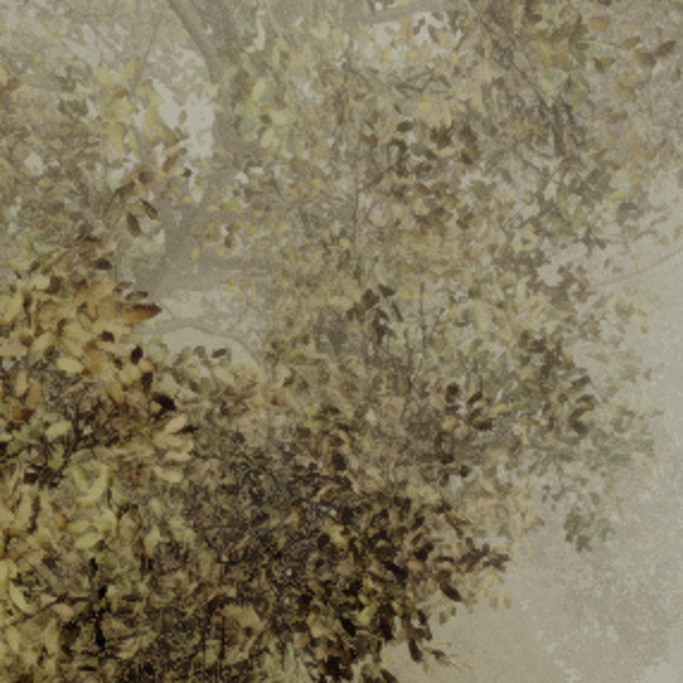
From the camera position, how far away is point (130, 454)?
10.5ft

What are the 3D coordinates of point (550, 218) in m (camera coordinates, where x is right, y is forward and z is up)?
(1.46, 5.30, 0.79)

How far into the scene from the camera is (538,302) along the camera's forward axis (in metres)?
5.03

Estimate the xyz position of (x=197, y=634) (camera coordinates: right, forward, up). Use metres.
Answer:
(-1.03, 5.43, -2.15)

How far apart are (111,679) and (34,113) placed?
4.25 metres

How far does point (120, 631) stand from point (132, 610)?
570 mm

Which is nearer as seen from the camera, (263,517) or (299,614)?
(299,614)

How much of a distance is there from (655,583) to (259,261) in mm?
15826

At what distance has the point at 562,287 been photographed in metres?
5.94

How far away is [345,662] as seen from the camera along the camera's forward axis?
4.37 meters

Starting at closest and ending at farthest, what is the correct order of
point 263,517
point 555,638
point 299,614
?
point 299,614
point 263,517
point 555,638

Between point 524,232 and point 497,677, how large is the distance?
1514 cm

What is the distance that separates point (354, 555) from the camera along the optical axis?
4306 millimetres

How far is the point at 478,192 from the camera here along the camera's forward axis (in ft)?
19.8

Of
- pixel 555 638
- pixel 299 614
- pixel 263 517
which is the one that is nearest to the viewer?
pixel 299 614

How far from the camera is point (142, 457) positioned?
317cm

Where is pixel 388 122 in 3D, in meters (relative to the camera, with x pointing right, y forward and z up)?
(0.36, 5.36, 1.37)

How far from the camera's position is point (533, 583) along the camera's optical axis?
2368 centimetres

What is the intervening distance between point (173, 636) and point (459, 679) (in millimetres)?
11631

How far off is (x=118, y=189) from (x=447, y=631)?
48.1ft

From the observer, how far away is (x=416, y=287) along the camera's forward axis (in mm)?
6302
